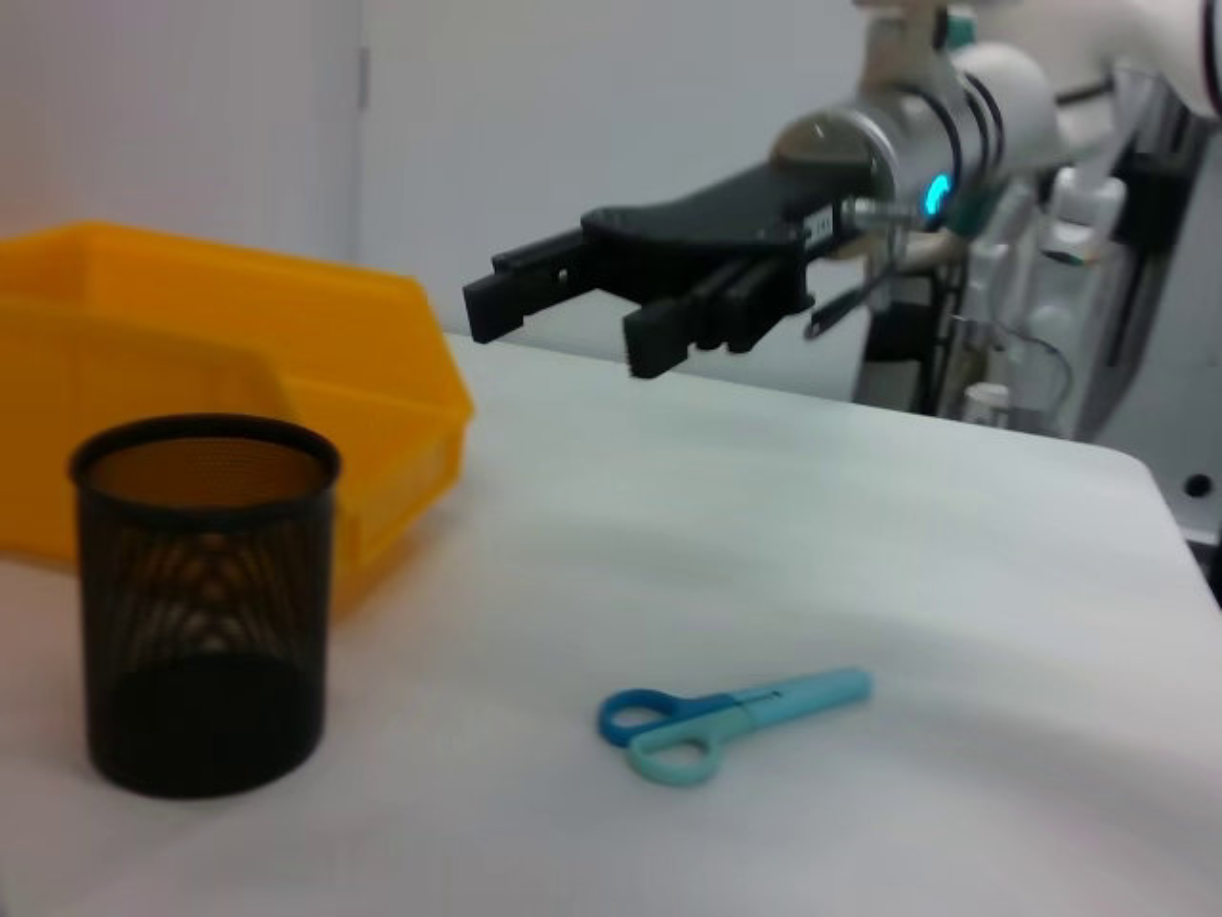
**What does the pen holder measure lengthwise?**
12.9 centimeters

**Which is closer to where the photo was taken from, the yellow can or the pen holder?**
The pen holder

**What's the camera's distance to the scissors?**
44.2 centimeters

